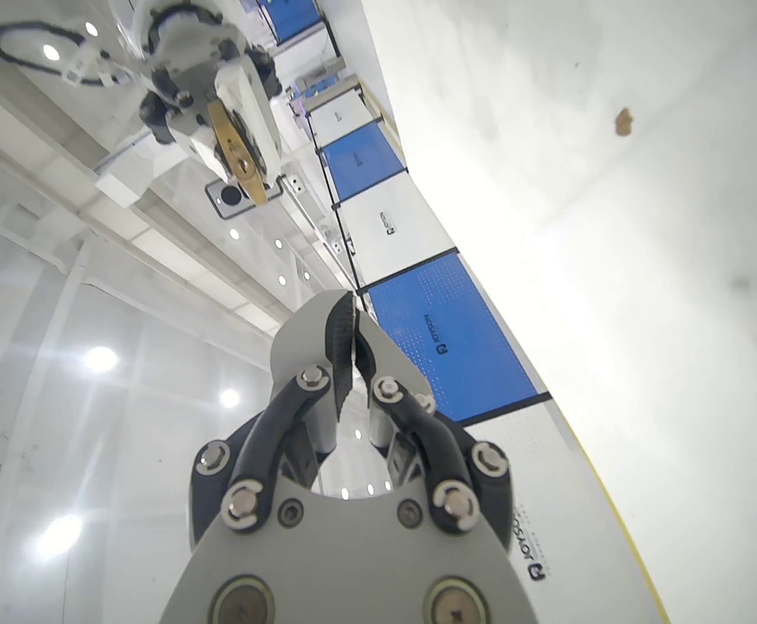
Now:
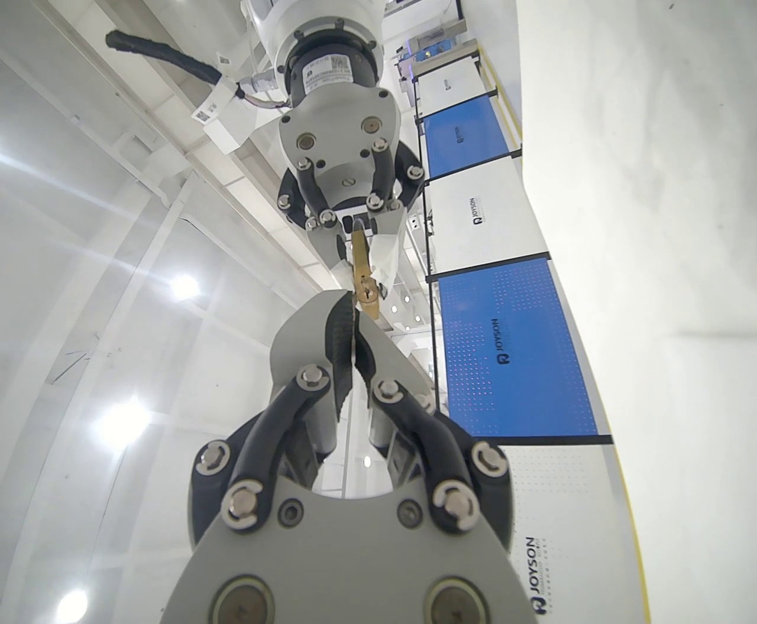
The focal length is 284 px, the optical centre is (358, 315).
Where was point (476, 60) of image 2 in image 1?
[359, 92]
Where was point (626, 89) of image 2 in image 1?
[446, 46]
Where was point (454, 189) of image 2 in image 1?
[364, 207]
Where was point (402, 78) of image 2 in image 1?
[296, 115]
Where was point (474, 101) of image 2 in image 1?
[364, 128]
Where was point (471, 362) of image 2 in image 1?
[416, 360]
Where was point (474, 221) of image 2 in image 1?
[388, 232]
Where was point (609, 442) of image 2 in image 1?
[549, 398]
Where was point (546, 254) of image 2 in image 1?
[454, 249]
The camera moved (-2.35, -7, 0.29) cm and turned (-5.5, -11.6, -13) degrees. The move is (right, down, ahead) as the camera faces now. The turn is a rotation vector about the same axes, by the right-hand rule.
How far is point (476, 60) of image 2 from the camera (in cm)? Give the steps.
In image 1: (359, 92)
Lens distortion: too large to triangulate
Depth by eye ≈ 420.0 cm
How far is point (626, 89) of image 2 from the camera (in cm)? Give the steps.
In image 1: (446, 46)
Lens distortion: too large to triangulate
Depth by eye ≈ 20.4 cm
